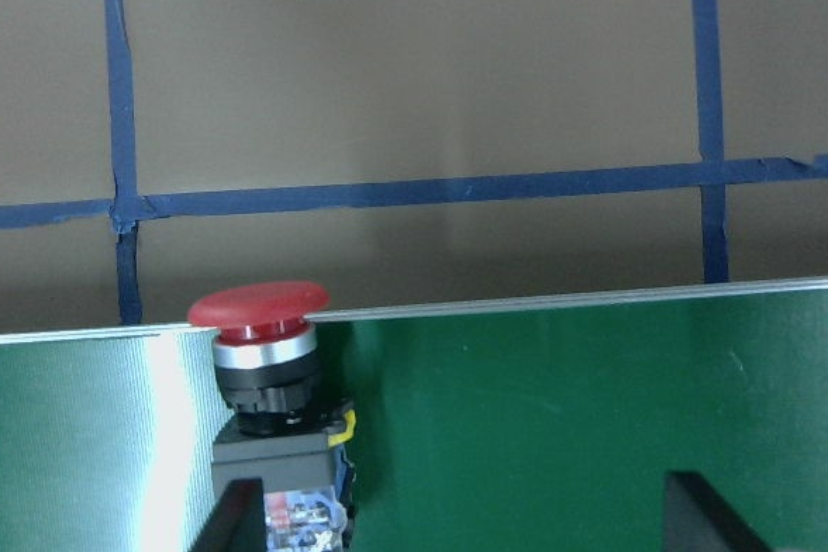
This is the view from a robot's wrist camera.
(1) If the hand keeps moving straight where it points, how far until the fingertips are level with the red-capped button?
Solution: 3.7 cm
(2) The red-capped button: how far above or below the gripper axis, as the wrist camera sees it?
Solution: 3.6 cm up
(3) how far sideways is the red-capped button from the tool tip
Solution: 5.5 cm left
